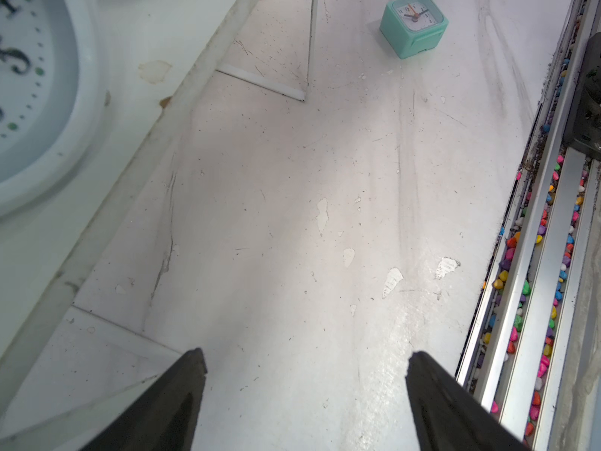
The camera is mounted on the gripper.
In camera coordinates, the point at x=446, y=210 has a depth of 26 cm.
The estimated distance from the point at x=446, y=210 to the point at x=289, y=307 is 19 cm.
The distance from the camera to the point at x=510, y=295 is 24 cm.
